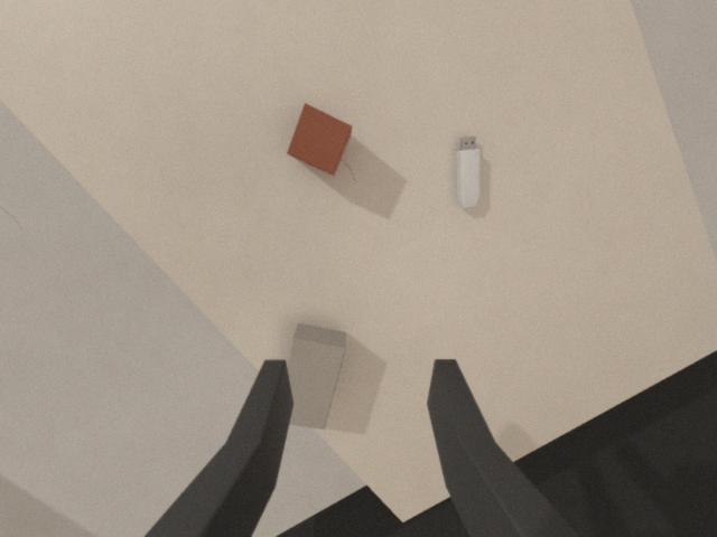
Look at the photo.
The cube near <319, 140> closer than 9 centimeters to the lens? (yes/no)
No
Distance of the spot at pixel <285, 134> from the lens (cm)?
16.3 centimeters
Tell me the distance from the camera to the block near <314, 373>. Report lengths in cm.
18.0 centimeters
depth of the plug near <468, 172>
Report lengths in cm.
16.5 centimeters
